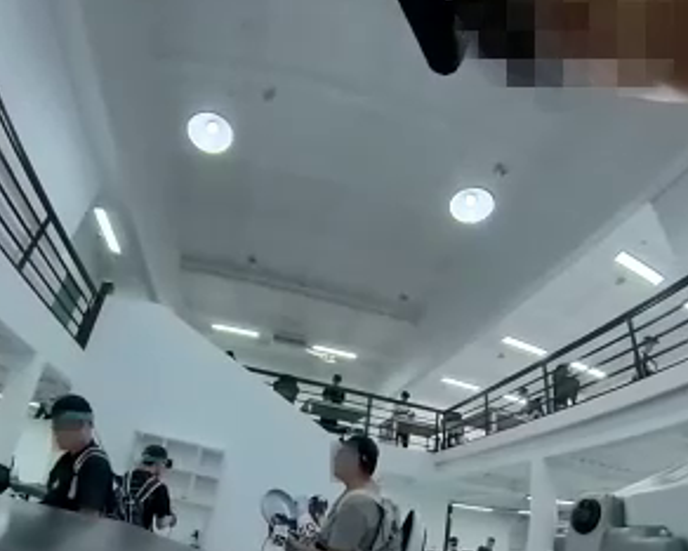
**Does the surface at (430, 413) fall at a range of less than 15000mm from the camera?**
yep

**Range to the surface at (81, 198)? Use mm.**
3683

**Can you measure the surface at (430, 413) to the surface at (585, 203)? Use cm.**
414.3

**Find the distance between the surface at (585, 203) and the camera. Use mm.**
4287

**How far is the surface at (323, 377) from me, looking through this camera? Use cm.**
653.1

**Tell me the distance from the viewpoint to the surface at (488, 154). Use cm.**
415.9

